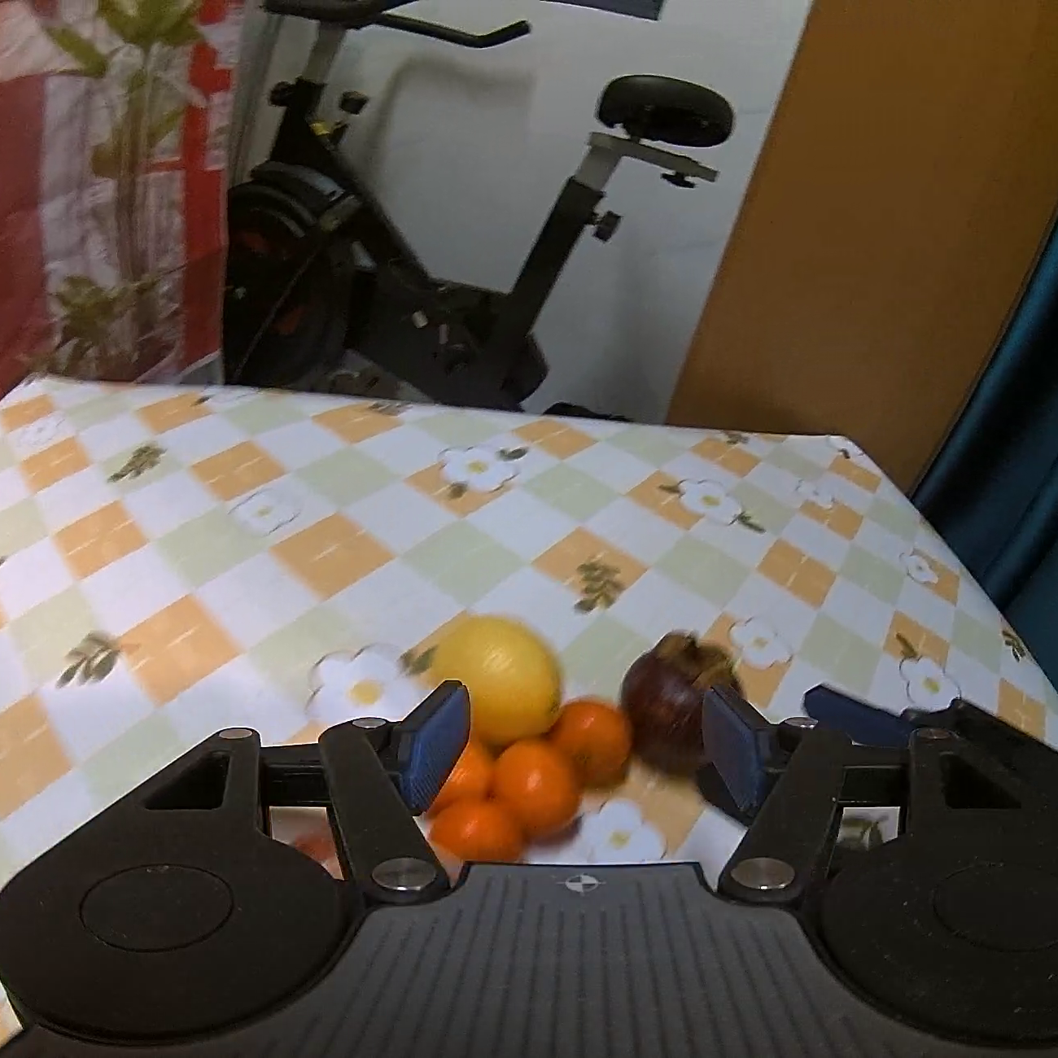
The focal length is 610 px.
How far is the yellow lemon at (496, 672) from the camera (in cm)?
26.7
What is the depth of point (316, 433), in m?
0.420
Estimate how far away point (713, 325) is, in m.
0.616
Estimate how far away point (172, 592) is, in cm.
28.3
